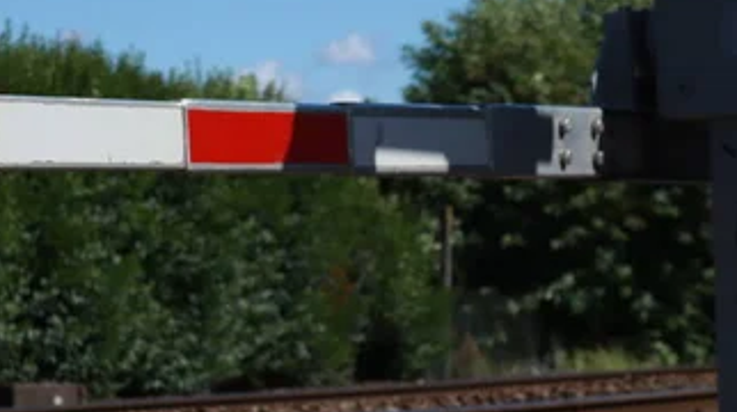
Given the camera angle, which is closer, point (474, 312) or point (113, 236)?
point (113, 236)

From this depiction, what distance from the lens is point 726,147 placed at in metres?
5.39

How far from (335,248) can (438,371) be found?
320 centimetres

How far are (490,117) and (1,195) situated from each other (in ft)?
50.8

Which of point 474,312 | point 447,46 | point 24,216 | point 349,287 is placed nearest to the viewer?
point 24,216

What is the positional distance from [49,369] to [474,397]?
15.4ft

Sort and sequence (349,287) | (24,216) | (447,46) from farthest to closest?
(447,46), (349,287), (24,216)

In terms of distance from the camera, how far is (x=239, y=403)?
646 inches

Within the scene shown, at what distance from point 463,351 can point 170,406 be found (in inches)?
520

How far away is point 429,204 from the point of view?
3332 centimetres

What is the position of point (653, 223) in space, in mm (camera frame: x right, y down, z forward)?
(4434, 270, 31800)

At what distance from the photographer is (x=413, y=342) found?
26.8 metres

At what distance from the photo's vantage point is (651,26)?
5.51m

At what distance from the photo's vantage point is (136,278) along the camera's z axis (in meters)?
21.6

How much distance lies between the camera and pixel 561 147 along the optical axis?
18.2ft

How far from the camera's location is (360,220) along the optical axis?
26.4 meters

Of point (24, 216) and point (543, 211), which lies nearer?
point (24, 216)

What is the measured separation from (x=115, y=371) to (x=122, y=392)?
676 millimetres

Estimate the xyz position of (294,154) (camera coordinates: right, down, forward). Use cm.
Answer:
(-20, -14, 534)

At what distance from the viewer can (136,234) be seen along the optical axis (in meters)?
22.1

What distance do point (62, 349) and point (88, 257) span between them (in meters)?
0.98

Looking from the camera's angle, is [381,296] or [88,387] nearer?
[88,387]

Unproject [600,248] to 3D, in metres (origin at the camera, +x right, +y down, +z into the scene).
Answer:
(3.60, 0.66, 31.62)
